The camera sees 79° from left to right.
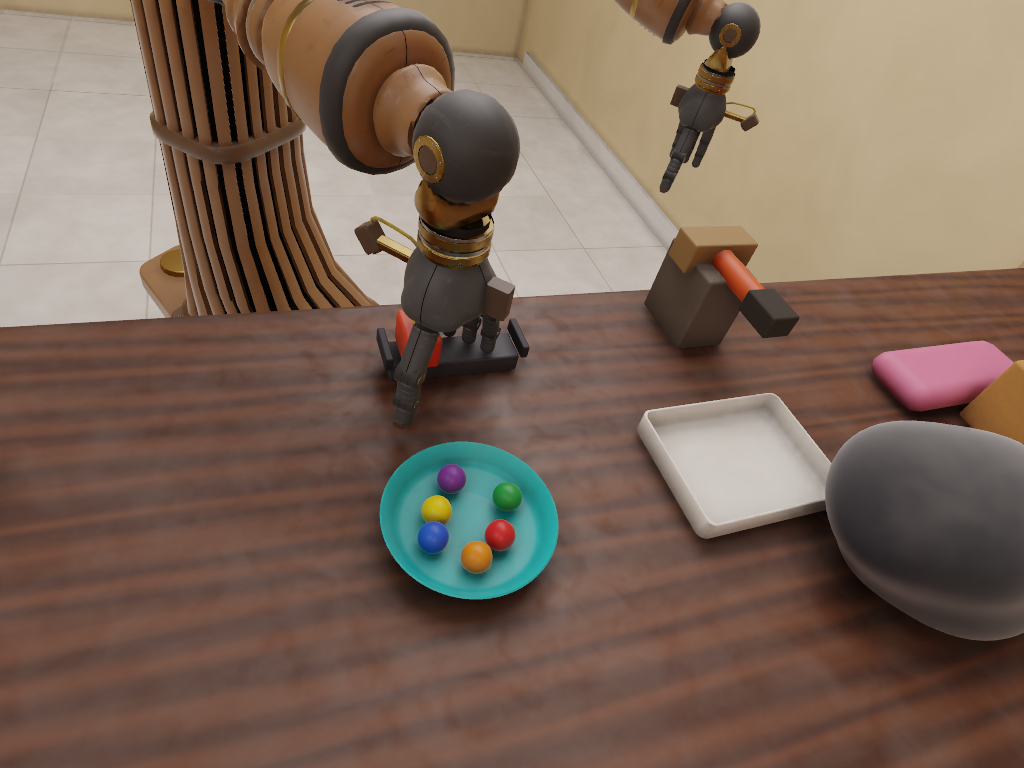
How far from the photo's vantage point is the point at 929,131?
1.587m

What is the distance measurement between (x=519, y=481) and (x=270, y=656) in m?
0.242

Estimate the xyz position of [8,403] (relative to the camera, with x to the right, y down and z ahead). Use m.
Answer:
(-0.432, 0.017, 0.535)

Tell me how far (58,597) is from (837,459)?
2.093 ft

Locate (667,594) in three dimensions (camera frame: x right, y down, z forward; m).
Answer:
(0.134, 0.181, 0.538)

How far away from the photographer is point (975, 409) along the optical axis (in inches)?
30.54

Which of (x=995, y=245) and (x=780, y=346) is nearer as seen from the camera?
(x=780, y=346)

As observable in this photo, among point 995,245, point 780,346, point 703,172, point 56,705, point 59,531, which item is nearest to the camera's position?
point 56,705

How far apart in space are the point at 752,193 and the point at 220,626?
2.172m

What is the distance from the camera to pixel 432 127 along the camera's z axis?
0.415 meters

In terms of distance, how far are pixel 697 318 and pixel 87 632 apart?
64.7 centimetres

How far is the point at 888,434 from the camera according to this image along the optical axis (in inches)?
22.70

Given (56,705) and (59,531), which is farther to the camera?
(59,531)

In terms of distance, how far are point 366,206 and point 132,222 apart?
778 millimetres

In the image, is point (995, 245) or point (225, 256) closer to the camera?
point (225, 256)

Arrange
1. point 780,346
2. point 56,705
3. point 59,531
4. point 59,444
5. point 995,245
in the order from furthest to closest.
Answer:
point 995,245 > point 780,346 > point 59,444 > point 59,531 > point 56,705

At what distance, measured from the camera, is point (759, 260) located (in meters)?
2.164

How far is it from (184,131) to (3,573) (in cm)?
92.2

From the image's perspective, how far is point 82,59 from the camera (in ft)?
8.886

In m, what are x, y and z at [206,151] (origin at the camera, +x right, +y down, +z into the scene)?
(-0.548, -0.417, 1.120)

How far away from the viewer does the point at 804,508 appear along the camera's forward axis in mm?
609

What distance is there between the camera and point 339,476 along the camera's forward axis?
0.552 meters

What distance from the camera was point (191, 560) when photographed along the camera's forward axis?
1.559ft
